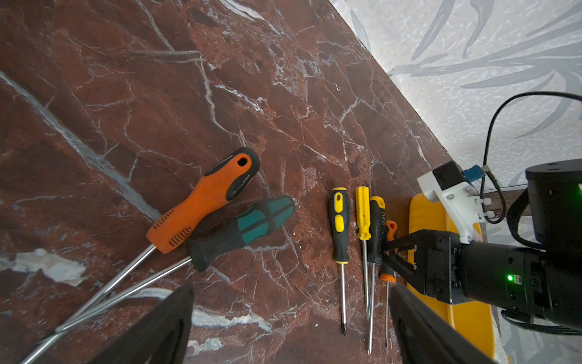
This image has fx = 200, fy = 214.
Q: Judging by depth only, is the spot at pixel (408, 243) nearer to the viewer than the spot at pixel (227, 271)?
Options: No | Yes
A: No
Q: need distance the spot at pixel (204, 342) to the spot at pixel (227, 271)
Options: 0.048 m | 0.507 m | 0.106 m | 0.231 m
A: 0.048 m
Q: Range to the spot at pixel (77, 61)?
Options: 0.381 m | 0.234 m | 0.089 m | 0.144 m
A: 0.144 m
